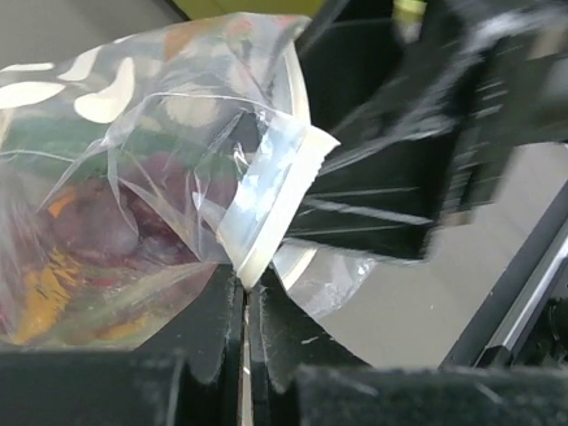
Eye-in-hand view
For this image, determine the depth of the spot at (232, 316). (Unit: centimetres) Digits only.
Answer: 9.8
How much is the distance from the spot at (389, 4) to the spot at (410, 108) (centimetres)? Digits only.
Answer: 6.9
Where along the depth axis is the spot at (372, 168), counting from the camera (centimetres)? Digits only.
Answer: 17.4
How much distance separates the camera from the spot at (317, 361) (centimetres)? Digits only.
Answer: 7.8
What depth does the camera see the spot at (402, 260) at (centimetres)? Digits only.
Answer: 19.4
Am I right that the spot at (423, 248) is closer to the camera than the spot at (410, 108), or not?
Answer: no
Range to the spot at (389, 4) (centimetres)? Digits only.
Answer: 19.3
